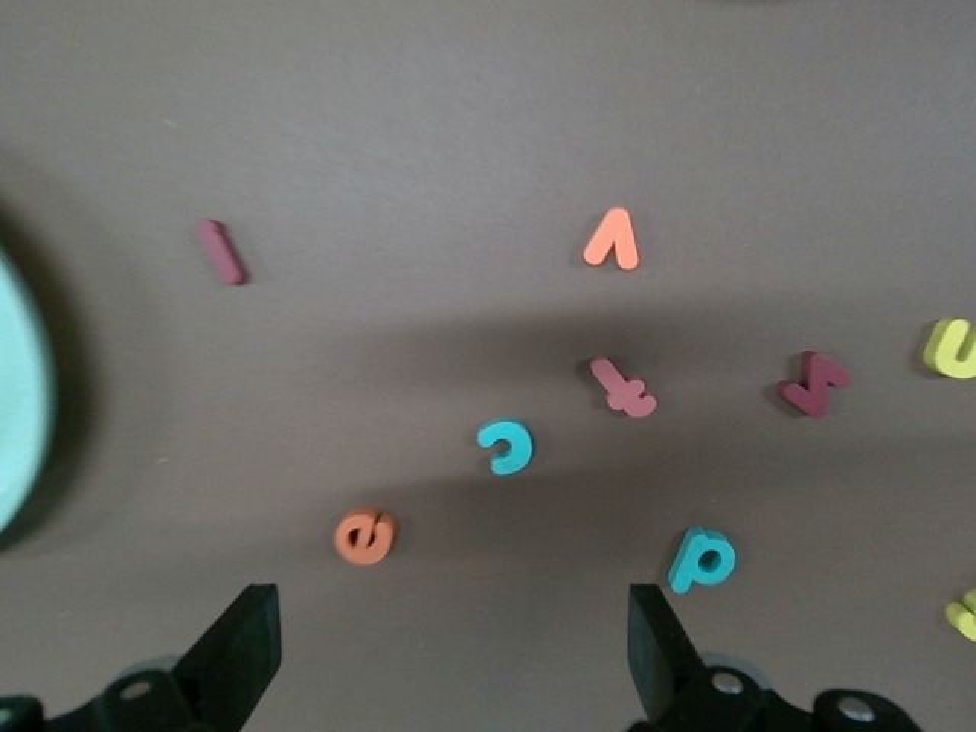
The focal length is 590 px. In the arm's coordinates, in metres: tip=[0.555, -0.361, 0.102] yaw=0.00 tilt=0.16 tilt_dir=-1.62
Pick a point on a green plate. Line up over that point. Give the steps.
Green plate: pixel (14, 397)
Spot straight below the gripper: (471, 453)
Gap right in the picture ≈ -0.192 m
Gap up in the picture ≈ 0.034 m
Picture right, in the arm's axes = (cos(yaw), sin(yaw)) = (cos(0.00), sin(0.00)) = (1.000, 0.000)
Picture up, in the arm's axes = (-sin(yaw), cos(yaw)) = (0.000, 1.000)
Move = gap right × picture right + gap up × picture up = -0.192 × (1.000, 0.000) + 0.034 × (0.000, 1.000) = (-0.192, 0.034) m
Goal = tip + move = (0.555, -0.361) + (-0.192, 0.034) = (0.363, -0.327) m
Distance to move = √((-0.192)² + 0.034²) = 0.195 m
Already lined up (within 0.02 m)? 0.195 ≥ 0.02, so no
